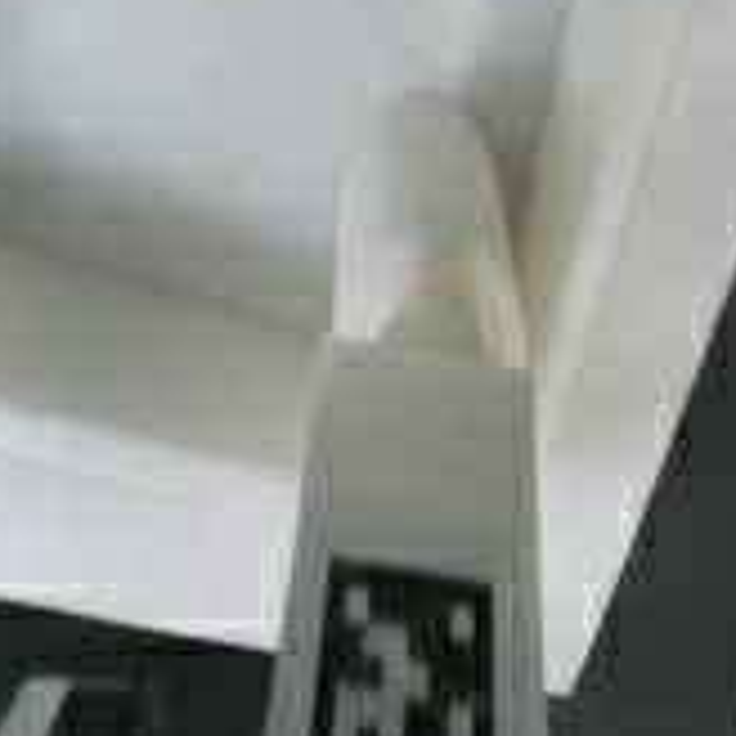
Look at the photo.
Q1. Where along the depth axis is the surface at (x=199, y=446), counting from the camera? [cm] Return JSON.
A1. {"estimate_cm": 12.7}

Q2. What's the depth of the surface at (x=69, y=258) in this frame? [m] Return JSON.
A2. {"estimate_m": 0.140}

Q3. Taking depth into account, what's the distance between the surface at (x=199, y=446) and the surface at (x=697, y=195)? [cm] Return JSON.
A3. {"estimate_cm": 8.7}

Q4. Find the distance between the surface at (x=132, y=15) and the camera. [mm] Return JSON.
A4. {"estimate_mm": 124}

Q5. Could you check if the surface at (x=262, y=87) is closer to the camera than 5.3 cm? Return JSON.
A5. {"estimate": false}

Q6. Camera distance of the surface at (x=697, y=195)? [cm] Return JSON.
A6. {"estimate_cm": 10.9}

